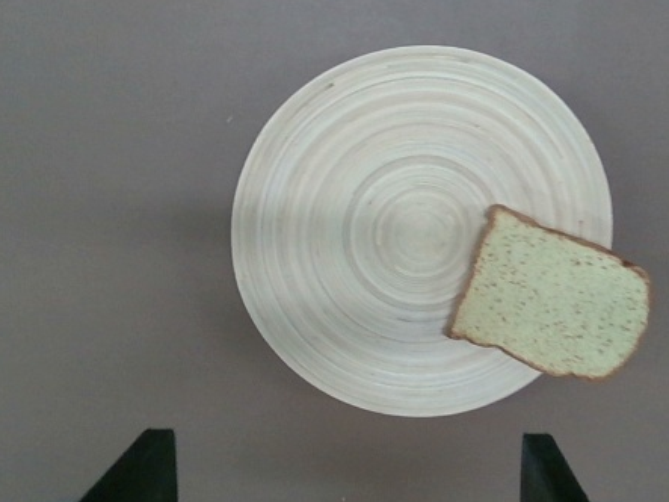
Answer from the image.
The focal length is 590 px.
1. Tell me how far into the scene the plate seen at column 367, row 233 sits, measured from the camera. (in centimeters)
49 cm
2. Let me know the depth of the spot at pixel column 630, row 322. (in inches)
17 in
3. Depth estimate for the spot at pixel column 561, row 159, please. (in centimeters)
45 cm
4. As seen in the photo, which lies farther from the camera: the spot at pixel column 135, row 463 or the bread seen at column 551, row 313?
The bread seen at column 551, row 313
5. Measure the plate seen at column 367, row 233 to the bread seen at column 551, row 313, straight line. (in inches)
6 in
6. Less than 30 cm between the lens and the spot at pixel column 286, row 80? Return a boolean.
False
